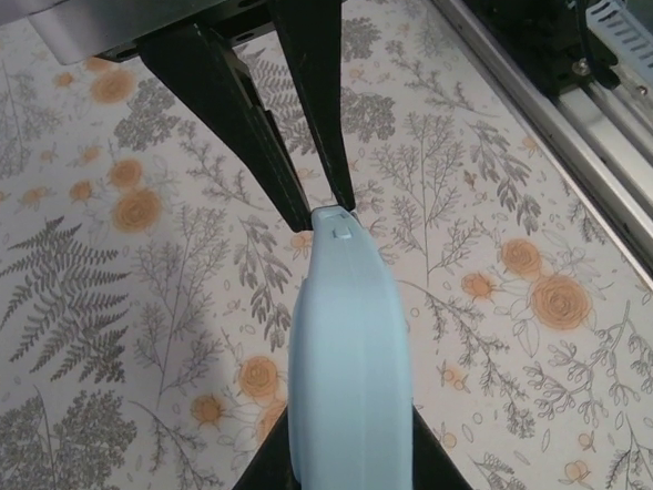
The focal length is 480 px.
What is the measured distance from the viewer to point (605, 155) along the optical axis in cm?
37.2

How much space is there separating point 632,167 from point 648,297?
0.105 metres

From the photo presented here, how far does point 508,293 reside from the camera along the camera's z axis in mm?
333

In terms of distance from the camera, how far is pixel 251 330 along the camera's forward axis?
341 millimetres

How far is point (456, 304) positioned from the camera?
1.094ft

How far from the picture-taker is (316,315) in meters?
0.068

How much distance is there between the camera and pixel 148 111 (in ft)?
1.450

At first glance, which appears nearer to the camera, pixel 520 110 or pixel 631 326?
pixel 631 326

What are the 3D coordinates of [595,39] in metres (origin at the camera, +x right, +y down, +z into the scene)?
(0.236, -0.180, 0.410)

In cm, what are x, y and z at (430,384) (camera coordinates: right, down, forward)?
(6.9, 9.1, 31.2)

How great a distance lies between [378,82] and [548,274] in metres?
0.221

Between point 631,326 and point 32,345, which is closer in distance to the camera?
point 631,326

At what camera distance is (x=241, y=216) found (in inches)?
15.08

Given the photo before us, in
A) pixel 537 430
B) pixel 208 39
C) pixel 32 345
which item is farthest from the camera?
pixel 32 345

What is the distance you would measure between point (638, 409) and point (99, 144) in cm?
46.2

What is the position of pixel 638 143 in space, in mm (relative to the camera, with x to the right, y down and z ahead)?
(249, -81, 374)

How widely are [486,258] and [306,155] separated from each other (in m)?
0.167

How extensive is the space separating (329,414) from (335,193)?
0.115 m

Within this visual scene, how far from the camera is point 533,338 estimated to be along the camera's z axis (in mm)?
317

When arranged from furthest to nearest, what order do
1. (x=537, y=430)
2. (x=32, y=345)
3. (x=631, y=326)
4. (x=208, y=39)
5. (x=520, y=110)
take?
(x=520, y=110), (x=32, y=345), (x=631, y=326), (x=537, y=430), (x=208, y=39)

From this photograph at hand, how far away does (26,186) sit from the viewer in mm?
419

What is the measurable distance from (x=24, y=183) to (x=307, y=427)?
0.446 metres

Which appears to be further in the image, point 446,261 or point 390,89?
point 390,89
